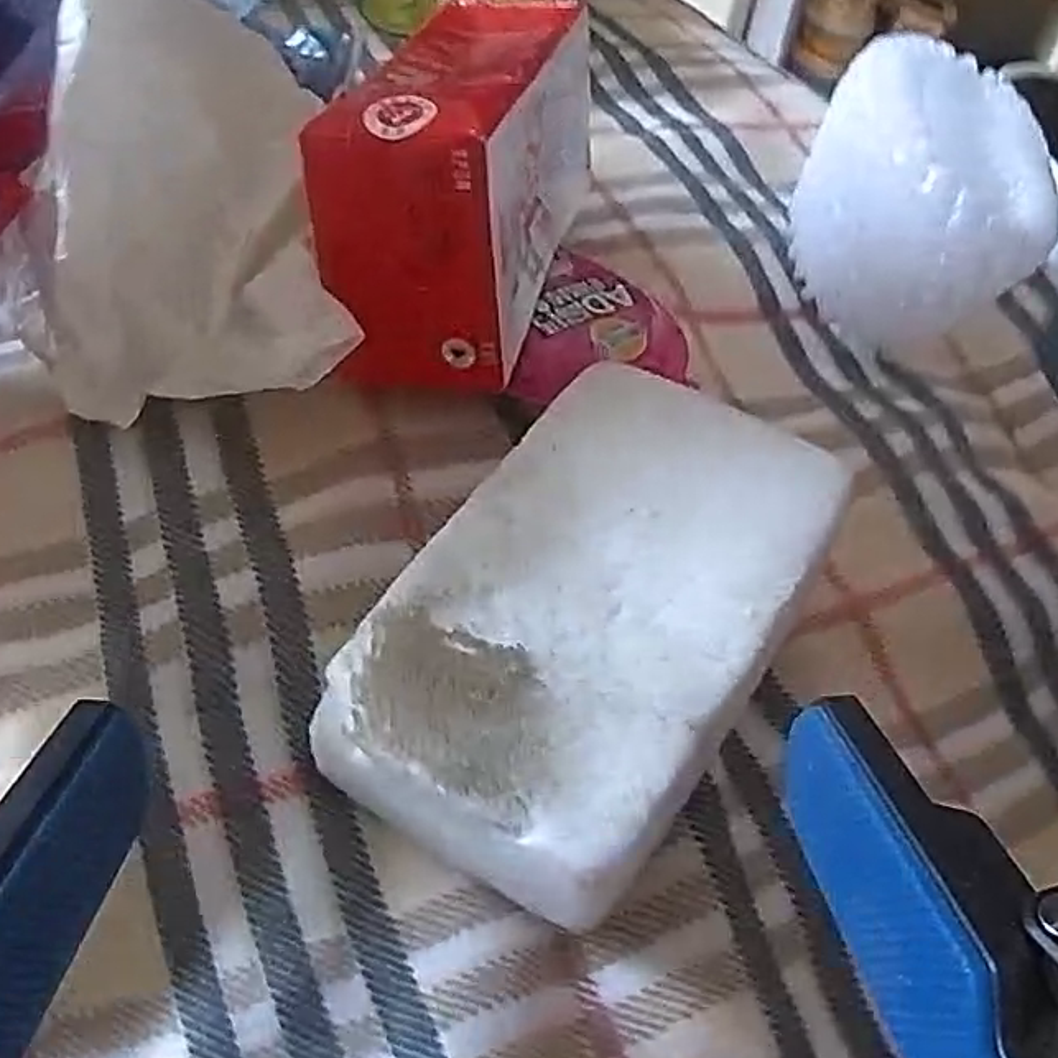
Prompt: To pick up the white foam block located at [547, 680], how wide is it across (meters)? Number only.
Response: 0.048

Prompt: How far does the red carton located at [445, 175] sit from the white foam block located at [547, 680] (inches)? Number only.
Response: 3.0

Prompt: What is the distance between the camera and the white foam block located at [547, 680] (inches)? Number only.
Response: 5.0

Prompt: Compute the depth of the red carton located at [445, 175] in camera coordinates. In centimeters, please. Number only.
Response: 15.0

